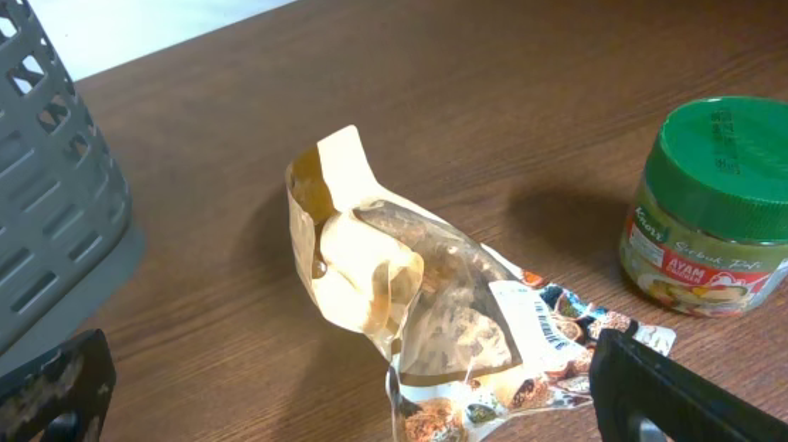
Distance from the fingertips to the green-lidded jar located at (722, 208): 16.5 cm.
Distance from the fingertips to the crinkled snack bag located at (432, 302): 11.8 cm.
